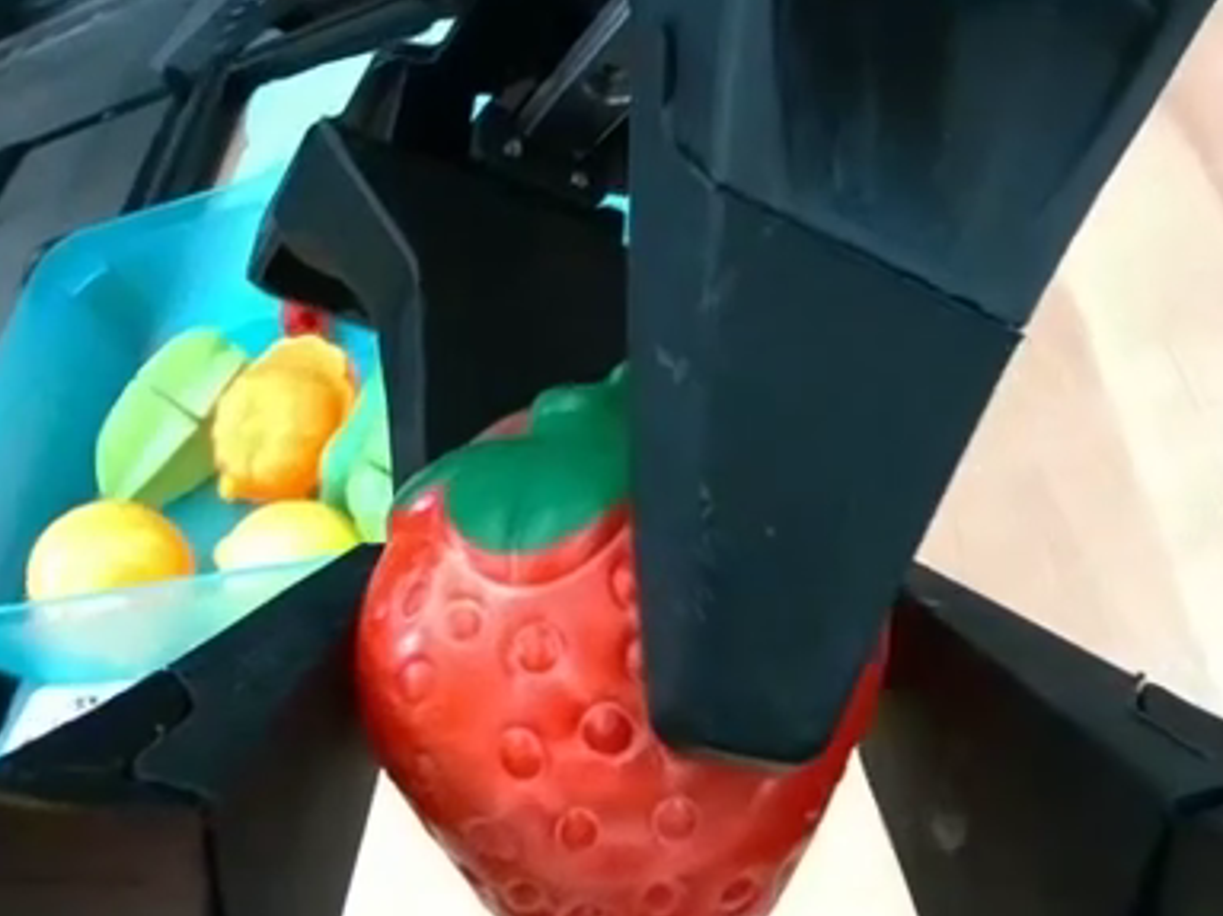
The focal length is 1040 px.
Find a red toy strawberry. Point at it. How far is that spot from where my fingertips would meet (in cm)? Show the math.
Where the fingertips would meet: pixel (625, 593), depth ≈ 11.0 cm
Red toy strawberry: pixel (624, 847), depth ≈ 7.8 cm
Forward = object depth - fingertip depth = 7.8 - 11.0 = -3.2 cm
Right of the fingertips ≈ -0.3 cm
Down from the fingertips ≈ 1.4 cm
Distance = √(forward² + right² + down²) = √((-3.2)² + (-0.3)² + 1.4²) = 3.5 cm
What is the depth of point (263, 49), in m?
0.604
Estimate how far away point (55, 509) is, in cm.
40.3
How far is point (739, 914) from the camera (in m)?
0.082
